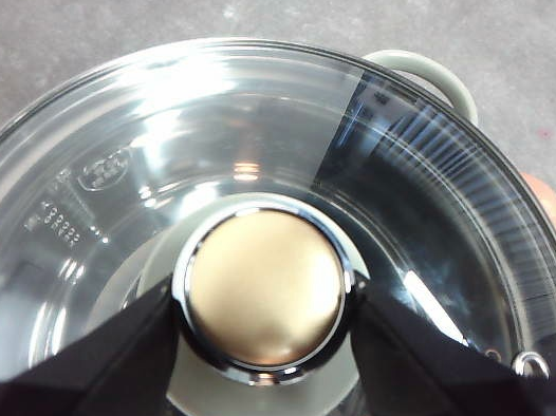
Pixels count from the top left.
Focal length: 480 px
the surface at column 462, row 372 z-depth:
82 millimetres
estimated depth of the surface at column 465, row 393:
76 millimetres
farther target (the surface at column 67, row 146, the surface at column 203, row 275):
the surface at column 67, row 146
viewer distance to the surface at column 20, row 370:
192 millimetres
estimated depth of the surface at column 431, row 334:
96 millimetres
